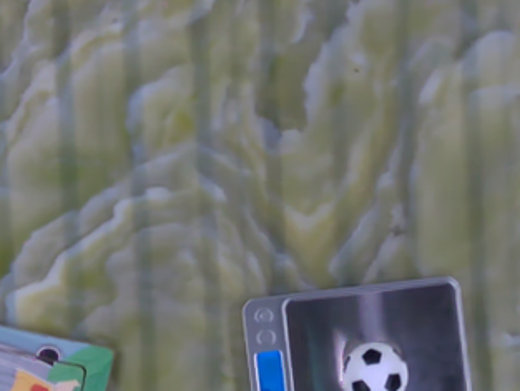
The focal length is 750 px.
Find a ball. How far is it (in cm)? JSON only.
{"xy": [376, 366], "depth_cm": 42.6}
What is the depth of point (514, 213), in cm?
44.3
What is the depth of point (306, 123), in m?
0.443
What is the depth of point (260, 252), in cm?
44.5
